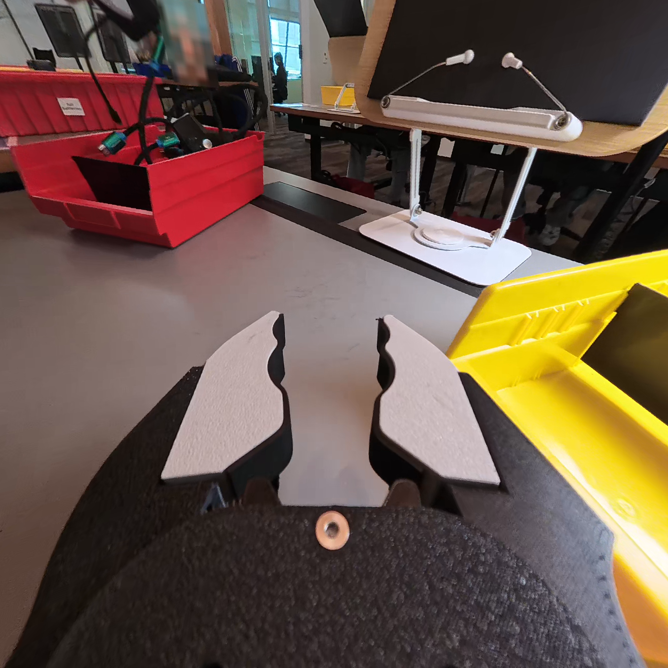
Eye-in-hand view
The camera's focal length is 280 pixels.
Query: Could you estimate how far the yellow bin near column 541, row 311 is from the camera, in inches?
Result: 7
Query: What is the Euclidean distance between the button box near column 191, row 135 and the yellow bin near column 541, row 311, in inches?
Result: 22
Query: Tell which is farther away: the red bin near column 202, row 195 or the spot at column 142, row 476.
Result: red bin near column 202, row 195
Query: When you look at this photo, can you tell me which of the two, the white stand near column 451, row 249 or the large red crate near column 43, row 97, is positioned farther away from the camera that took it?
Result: large red crate
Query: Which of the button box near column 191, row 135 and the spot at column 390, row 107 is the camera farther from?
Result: button box near column 191, row 135
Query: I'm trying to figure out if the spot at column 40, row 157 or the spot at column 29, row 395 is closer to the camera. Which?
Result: spot at column 29, row 395
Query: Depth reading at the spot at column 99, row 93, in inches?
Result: 26
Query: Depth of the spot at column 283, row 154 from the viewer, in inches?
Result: 161
